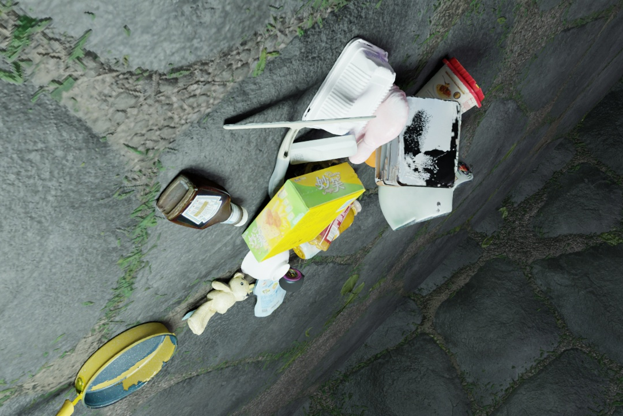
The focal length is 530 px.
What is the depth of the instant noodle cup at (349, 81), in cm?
92.1
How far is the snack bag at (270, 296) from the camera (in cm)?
129.0
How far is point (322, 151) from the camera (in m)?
0.934
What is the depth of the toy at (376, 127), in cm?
99.2
